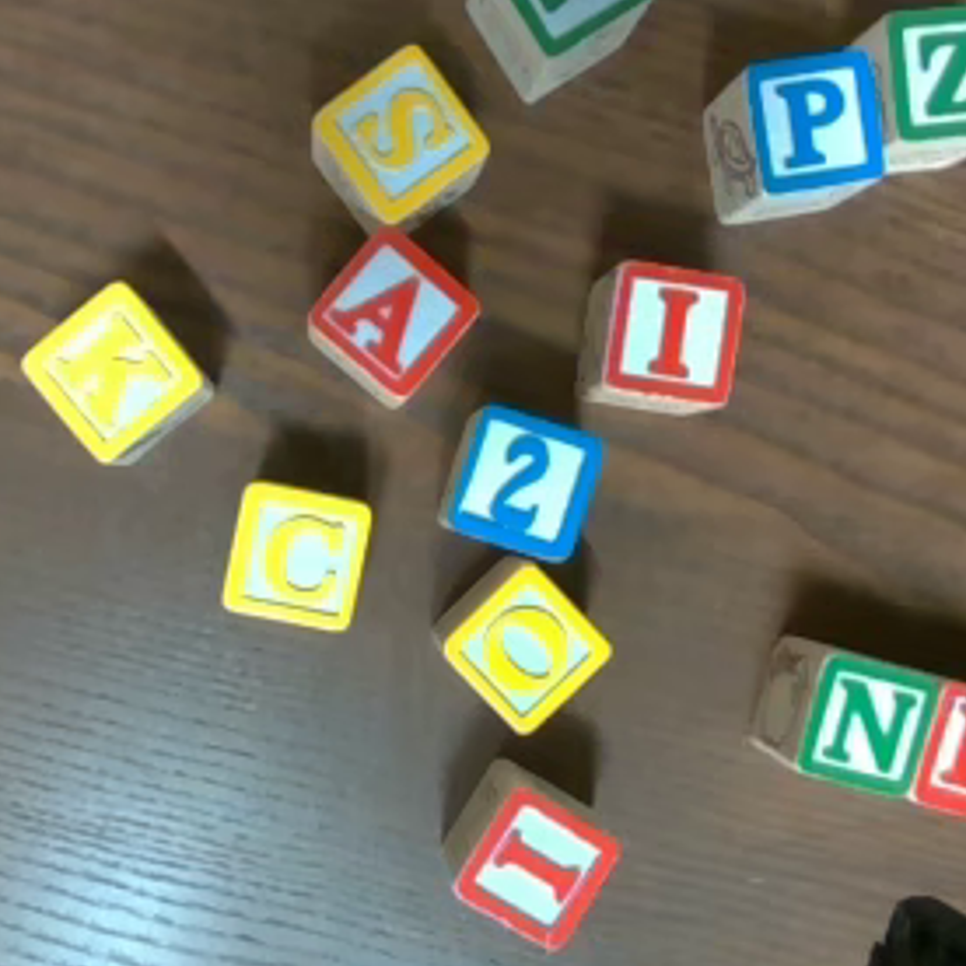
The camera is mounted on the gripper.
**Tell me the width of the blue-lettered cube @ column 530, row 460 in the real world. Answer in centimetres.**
3.1 centimeters

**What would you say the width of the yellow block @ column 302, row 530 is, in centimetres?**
2.9 centimeters

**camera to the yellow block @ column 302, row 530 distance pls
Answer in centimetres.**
25.8 centimeters

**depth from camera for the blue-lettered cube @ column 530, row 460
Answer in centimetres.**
25.9 centimeters

